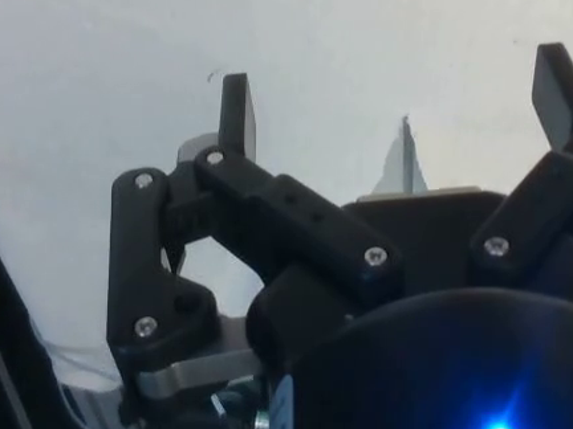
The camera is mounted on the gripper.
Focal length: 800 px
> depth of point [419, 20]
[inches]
roughly 22.7 inches
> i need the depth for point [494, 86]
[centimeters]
roughly 61.7 centimeters
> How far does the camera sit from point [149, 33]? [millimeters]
roughly 586 millimeters
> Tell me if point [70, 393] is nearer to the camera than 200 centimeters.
yes
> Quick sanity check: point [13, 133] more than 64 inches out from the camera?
no
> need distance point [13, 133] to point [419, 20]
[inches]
roughly 13.2 inches
